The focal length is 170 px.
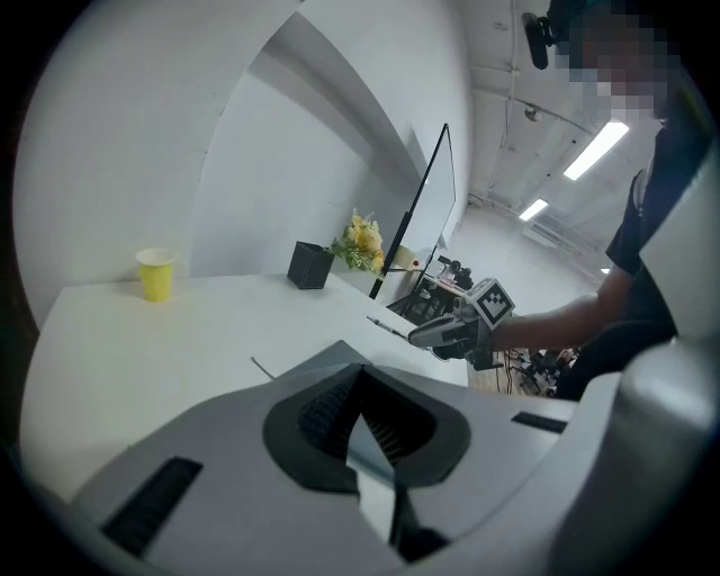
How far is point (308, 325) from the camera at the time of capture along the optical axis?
1.113ft

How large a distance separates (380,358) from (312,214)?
645 millimetres

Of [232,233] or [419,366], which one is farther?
[232,233]

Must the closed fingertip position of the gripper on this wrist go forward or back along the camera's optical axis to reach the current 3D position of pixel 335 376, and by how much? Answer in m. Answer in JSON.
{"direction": "back", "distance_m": 0.021}

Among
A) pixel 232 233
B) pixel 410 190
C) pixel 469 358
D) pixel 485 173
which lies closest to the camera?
pixel 469 358

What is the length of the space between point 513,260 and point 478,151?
10.163 feet

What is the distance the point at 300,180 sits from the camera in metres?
0.575

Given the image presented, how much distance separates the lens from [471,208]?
416.4 cm

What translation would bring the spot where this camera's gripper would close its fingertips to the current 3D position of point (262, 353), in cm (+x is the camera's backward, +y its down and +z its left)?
(-11.8, 5.3, 15.3)

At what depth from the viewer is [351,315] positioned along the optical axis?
1.481ft

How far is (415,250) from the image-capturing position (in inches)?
46.45

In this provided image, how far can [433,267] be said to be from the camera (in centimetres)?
237.7

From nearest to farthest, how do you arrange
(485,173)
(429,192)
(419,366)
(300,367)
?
(300,367)
(419,366)
(429,192)
(485,173)

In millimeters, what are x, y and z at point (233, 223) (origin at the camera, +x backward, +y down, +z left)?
(-457, -197, 402)

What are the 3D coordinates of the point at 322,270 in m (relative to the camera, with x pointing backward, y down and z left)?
(-0.492, -0.041, 0.106)

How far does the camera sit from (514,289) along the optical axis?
360.0 cm

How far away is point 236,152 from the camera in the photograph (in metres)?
0.353

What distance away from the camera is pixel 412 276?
9.974ft

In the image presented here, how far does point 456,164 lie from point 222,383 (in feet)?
8.610

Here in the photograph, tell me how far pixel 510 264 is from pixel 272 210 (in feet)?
17.817

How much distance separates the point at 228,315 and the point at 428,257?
5.915 feet

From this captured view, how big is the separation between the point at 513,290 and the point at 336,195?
203.29 inches

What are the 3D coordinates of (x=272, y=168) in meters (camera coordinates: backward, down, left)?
(-0.467, -0.389, 0.286)

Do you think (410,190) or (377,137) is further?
(410,190)

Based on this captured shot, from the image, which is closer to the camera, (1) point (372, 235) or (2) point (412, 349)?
(2) point (412, 349)

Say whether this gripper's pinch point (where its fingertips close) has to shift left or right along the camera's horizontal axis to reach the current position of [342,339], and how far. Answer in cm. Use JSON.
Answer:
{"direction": "left", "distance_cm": 4.1}

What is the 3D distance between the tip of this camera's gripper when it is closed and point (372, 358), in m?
0.232
